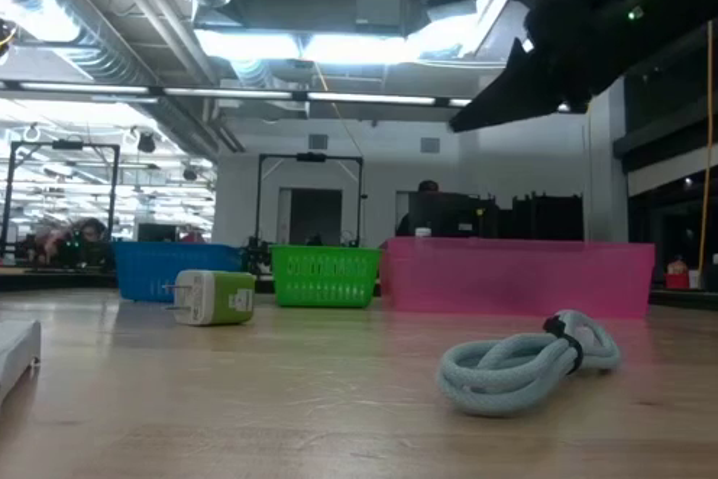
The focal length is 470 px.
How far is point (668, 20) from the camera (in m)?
0.31
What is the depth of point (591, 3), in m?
0.32
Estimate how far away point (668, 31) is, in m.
0.31
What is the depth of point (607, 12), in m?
0.32
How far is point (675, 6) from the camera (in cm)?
30.4
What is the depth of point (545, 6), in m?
0.27
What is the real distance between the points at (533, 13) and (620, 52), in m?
0.09
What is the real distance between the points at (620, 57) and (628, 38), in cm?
1.3
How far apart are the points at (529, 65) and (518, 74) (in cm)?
2.1
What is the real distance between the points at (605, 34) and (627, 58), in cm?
2.5
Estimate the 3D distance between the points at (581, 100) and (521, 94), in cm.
8.1
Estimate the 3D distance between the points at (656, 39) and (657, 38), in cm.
0.1
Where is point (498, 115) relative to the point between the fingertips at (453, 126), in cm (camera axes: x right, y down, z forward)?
2.9, -0.4, -2.4
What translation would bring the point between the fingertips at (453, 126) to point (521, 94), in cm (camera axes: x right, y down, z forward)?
4.4, -1.7, -3.1
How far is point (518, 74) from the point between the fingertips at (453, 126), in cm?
6.2
